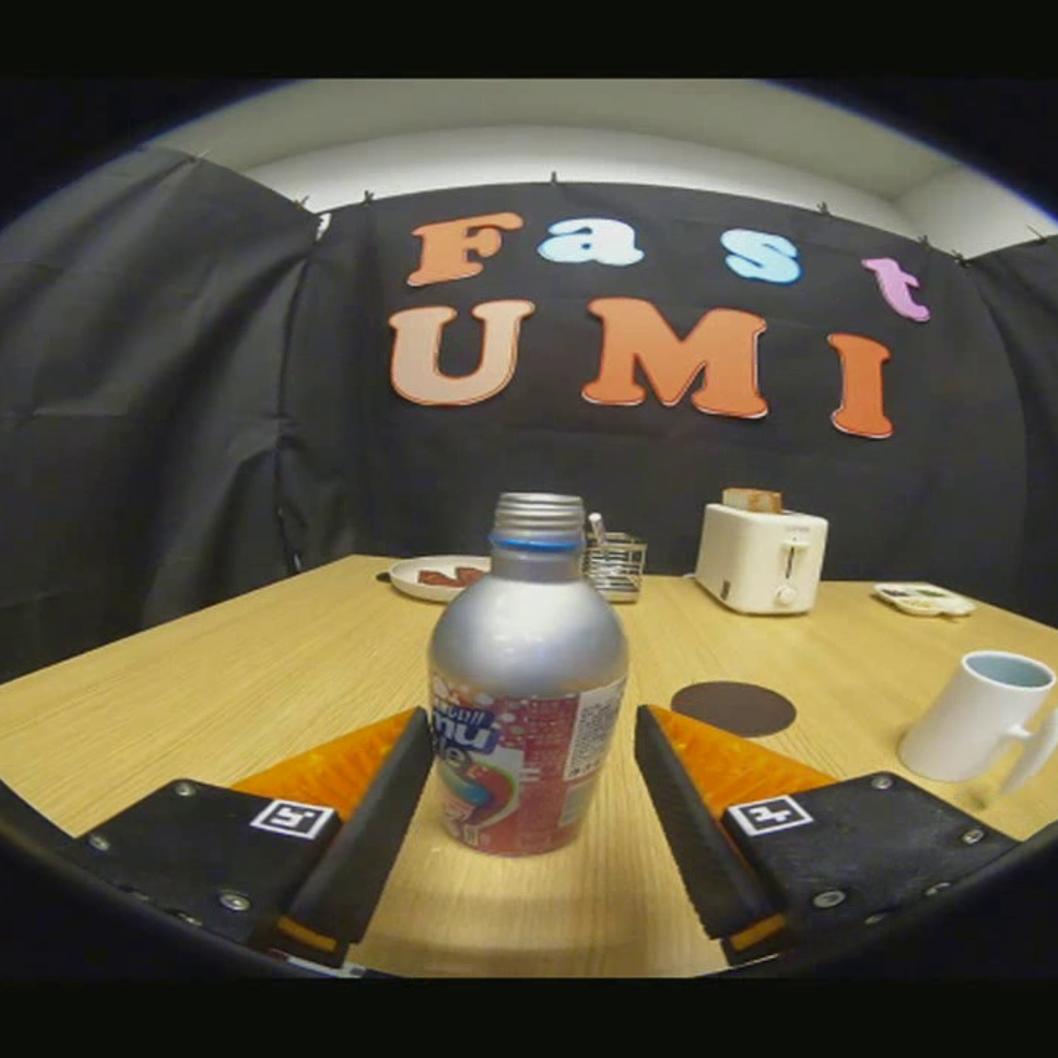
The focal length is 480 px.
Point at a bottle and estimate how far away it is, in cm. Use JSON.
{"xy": [529, 656], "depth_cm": 14.4}
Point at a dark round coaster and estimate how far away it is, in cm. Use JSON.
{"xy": [738, 707], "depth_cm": 33.8}
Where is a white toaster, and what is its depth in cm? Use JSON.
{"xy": [764, 548], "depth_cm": 56.2}
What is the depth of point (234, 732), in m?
0.272
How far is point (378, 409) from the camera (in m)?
1.001
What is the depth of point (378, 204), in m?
0.924
